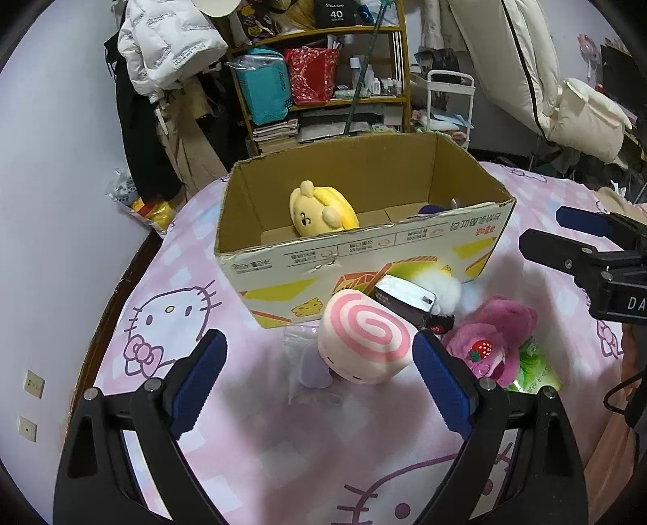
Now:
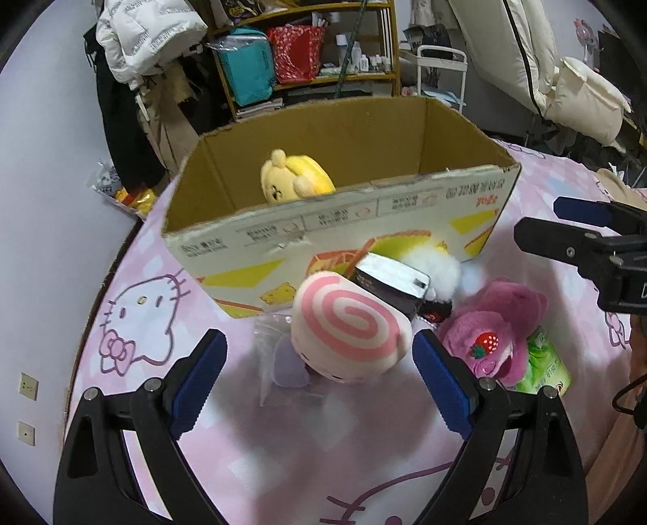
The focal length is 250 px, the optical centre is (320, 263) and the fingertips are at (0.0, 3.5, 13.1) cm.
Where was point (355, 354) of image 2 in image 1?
[373, 359]
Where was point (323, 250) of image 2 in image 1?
[350, 272]
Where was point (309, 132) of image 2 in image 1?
[332, 164]
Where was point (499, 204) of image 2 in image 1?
[496, 233]
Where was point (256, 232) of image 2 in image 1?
[298, 256]
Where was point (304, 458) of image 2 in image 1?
[325, 450]
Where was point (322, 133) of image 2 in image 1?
[344, 165]
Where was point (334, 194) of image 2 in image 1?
[362, 228]
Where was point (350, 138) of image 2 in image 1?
[369, 170]
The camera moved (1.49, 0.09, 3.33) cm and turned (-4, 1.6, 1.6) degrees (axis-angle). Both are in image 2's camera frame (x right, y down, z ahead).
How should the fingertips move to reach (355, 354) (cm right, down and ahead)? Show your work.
Same point in image 1: (373, 359)
Lens distortion: too large to triangulate
Depth ≈ 13.3 cm
Right of the camera ≈ 2.0 cm
Down from the camera ≈ 5.2 cm
Offset = (right, down, depth) - fingertips = (2.0, 5.2, 13.3) - (0.0, 3.5, 13.1) = (2.0, 1.7, 0.2) cm
Would the fingertips close on that exact spot? maybe
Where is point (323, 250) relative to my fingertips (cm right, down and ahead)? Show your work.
Same point in image 1: (350, 272)
Lens distortion: small
Without the rotation = (350, 272) rotated by (4, -1.6, -1.6) degrees = (343, 254)
Disparity in x = 343 - 323 = 20 px
Pixels from centre = 343 - 320 = 23 px
Depth = (focal length × move right - pixels from centre × move ahead) / disparity = (250 × 1.49 - 23 × 3.33) / 20 = (372.5 - 76.59) / 20 = 295.91 / 20 = 14.8 cm
Right of the camera = (x - centre x) × depth / focal length = (323 - 320) × 14.8 / 250 = 0.2 cm
Down from the camera = (y - centre y) × depth / focal length = (250 - 263) × 14.8 / 250 = -0.8 cm
Offset = (right, down, depth) - fingertips = (0.2, -0.8, 14.8) - (0.0, 3.5, 13.1) = (0.2, -4.3, 1.7) cm
Would the fingertips close on that exact spot? no
